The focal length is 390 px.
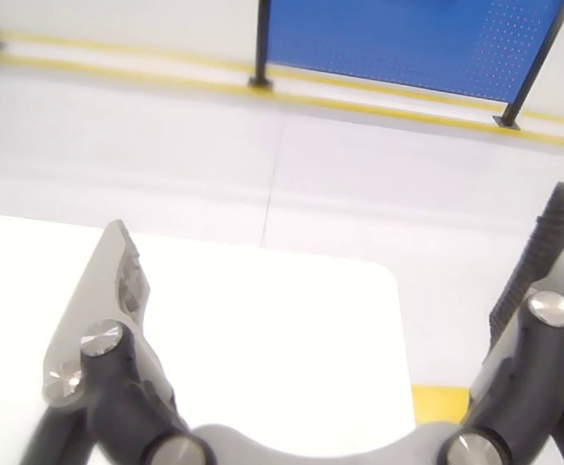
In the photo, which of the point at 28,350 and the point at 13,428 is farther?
the point at 28,350

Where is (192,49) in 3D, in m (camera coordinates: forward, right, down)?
(2.051, -0.473, -0.951)

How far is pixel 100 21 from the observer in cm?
201.9

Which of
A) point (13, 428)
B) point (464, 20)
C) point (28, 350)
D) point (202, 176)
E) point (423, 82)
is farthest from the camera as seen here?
point (423, 82)

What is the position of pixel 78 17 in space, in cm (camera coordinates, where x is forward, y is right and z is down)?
(202.1, -103.8, -108.6)

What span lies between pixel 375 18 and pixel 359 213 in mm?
1053

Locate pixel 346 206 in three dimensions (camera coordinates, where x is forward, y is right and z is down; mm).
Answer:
(1471, 237, -96)

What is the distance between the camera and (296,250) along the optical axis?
1316mm

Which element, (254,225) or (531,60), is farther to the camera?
(531,60)

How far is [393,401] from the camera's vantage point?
37.0cm

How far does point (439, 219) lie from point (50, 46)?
2147mm

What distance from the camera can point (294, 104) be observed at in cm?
194.3

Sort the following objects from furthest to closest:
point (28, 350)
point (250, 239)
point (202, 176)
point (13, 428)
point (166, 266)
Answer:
point (202, 176)
point (250, 239)
point (166, 266)
point (28, 350)
point (13, 428)

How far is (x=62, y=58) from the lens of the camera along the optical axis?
6.786ft

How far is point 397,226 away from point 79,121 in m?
1.386

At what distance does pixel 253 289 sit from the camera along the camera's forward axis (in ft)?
1.481

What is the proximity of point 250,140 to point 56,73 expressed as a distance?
1.052m

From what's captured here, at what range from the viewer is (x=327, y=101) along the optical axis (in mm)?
1986

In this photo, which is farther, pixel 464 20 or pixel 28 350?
pixel 464 20

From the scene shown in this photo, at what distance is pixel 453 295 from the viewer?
122.6 cm

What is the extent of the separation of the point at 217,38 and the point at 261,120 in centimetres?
55.4

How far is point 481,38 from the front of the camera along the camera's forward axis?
179.7 centimetres

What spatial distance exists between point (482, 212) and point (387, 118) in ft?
2.293
